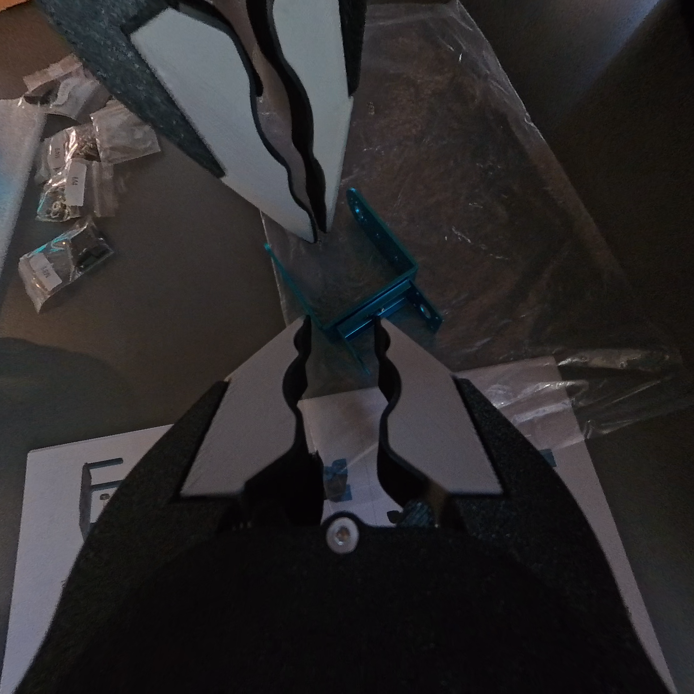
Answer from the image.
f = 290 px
<question>depth from camera for the white printed sheet at (x=56, y=507)</question>
<answer>Roughly 15.4cm.</answer>
<question>depth from camera for the spot at (x=169, y=357)</question>
<answer>Roughly 16.9cm.</answer>
<question>depth from camera for the spot at (x=85, y=110)</question>
<answer>Roughly 22.3cm.</answer>
<question>depth from camera for the spot at (x=291, y=234)</question>
<answer>Roughly 17.9cm.</answer>
<question>depth from camera for the spot at (x=385, y=414)</question>
<answer>Roughly 8.2cm.</answer>
<question>depth from camera for the spot at (x=686, y=438)</question>
<answer>Roughly 12.8cm.</answer>
<question>In the actual world, the white printed sheet at (x=56, y=507) is how far from the spot at (x=169, y=357)?</question>
<answer>Roughly 9.5cm.</answer>
